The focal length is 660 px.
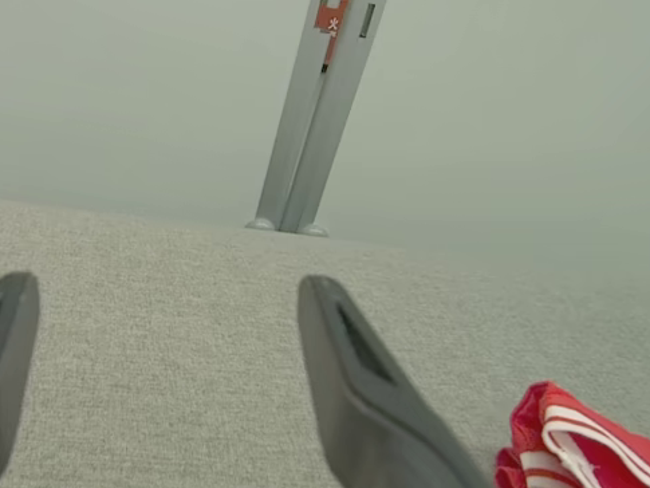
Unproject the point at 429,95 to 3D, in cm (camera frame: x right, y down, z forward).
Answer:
(11.1, -16.5, 78.9)

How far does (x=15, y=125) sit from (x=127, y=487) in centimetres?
55.2

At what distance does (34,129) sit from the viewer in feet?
2.207

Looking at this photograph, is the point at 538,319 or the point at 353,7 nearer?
the point at 538,319

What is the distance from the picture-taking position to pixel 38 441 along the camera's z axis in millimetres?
236

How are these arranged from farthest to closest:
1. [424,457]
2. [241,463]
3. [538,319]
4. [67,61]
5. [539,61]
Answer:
[539,61] → [67,61] → [538,319] → [241,463] → [424,457]

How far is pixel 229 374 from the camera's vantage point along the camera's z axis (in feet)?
1.012

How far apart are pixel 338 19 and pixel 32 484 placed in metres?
0.608

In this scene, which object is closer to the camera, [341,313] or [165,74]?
[341,313]

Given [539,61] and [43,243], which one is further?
[539,61]

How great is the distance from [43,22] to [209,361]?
19.00 inches

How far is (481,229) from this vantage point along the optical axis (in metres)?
0.896

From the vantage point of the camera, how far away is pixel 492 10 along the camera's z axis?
2.496 feet

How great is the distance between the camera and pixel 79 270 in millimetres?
351

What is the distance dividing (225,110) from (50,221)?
0.359 m

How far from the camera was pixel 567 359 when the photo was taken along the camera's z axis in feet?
1.362

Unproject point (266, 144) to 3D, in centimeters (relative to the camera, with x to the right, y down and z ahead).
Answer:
(-6.7, -11.5, 76.2)

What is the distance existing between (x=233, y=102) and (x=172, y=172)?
0.105 m

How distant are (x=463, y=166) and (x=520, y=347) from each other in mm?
460

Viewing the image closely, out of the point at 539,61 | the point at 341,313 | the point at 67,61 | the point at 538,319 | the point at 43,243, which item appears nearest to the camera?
the point at 341,313

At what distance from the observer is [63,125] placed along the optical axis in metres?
0.681

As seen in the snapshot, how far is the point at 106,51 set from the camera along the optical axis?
659mm

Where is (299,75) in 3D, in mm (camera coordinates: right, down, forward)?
(-29, -183, 735)
